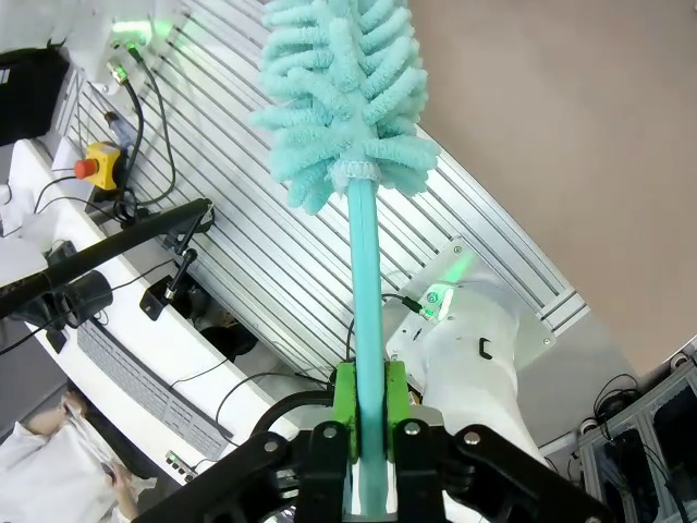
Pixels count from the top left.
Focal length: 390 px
The camera's distance to the spot at pixel (597, 112) comes out to 31.5 cm.
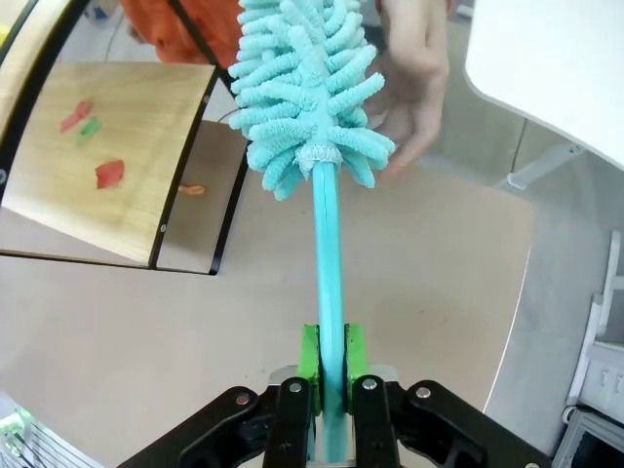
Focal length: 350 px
The camera's distance to the spot at pixel (587, 326) comes out to 114.5 cm.
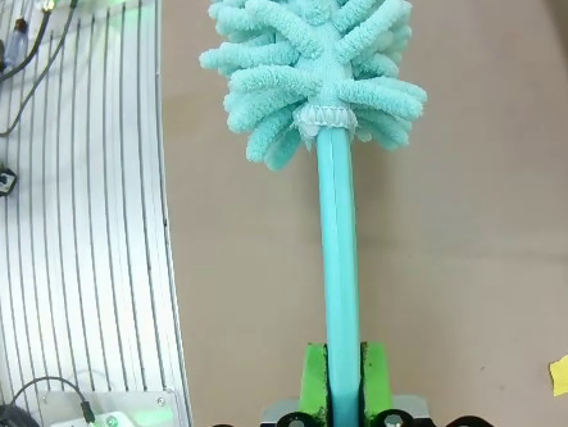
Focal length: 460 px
The camera's distance to the spot at pixel (241, 195) comes out to 43.1 cm.
